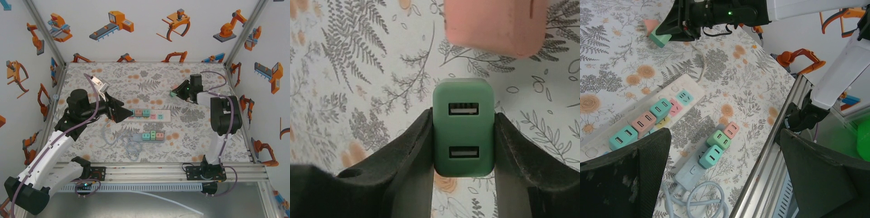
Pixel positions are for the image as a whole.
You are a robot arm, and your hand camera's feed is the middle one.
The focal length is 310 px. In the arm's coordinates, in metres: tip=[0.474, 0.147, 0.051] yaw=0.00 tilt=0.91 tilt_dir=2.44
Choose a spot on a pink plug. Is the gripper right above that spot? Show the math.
Pink plug: at (496, 5)
Where the gripper would land: (508, 99)
Error right in the picture ≈ 0.013 m, after correcting for the viewing angle (in raw pixels, the point is left of the landing spot)
Error up in the picture ≈ 0.054 m
Picture right, in the arm's axes = (cos(yaw), sin(yaw)) = (cos(0.00), sin(0.00)) = (1.000, 0.000)
Picture up, in the arm's axes = (-sin(yaw), cos(yaw)) = (0.000, 1.000)
Move = error right · picture right + error up · picture up = 0.013 · (1.000, 0.000) + 0.054 · (0.000, 1.000) = (0.013, 0.054) m
New position = tip + move = (0.474, 0.147) + (0.013, 0.054) = (0.487, 0.201) m
Length of the move = √(0.013² + 0.054²) = 0.056 m
Lined up (within 0.02 m)? 0.056 ≥ 0.02, so no
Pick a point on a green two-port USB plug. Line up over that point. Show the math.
Green two-port USB plug: at (462, 128)
Where the gripper would land: (508, 99)
Error right in the picture ≈ 0.012 m, after correcting for the viewing angle (in raw pixels, the point is left of the landing spot)
Error up in the picture ≈ 0.004 m
Picture right, in the arm's axes = (cos(yaw), sin(yaw)) = (cos(0.00), sin(0.00)) = (1.000, 0.000)
Picture up, in the arm's axes = (-sin(yaw), cos(yaw)) = (0.000, 1.000)
Move = error right · picture right + error up · picture up = 0.012 · (1.000, 0.000) + 0.004 · (0.000, 1.000) = (0.012, 0.004) m
New position = tip + move = (0.474, 0.147) + (0.012, 0.004) = (0.486, 0.151) m
Length of the move = √(0.012² + 0.004²) = 0.013 m
Lined up to begin with (within 0.02 m)? 0.013 < 0.02, so yes
